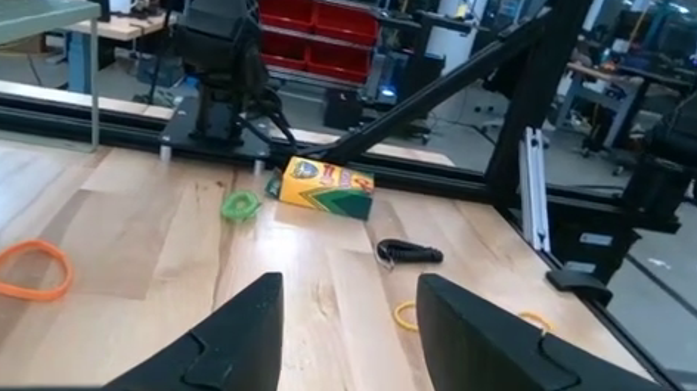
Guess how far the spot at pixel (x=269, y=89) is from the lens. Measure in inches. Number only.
23.5
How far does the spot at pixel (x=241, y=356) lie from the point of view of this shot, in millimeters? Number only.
67
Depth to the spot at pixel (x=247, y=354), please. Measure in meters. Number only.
0.070
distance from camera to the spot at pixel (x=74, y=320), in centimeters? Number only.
27.7
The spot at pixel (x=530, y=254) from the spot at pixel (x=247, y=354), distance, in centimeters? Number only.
50.2
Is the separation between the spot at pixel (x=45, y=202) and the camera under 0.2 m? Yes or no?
No.
